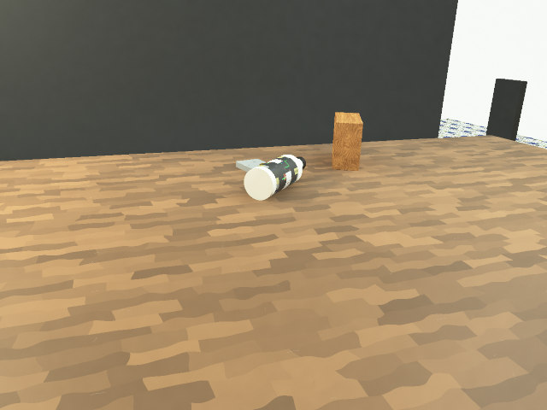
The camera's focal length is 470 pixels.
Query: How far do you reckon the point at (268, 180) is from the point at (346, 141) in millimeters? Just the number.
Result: 305
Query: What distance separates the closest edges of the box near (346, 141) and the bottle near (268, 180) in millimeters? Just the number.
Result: 103
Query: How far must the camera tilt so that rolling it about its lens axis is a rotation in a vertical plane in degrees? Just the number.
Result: 19
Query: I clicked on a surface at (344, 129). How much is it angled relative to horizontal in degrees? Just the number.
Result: 90
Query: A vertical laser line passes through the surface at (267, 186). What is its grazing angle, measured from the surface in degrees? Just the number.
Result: 0
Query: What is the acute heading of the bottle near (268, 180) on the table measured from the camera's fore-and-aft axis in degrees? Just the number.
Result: 27
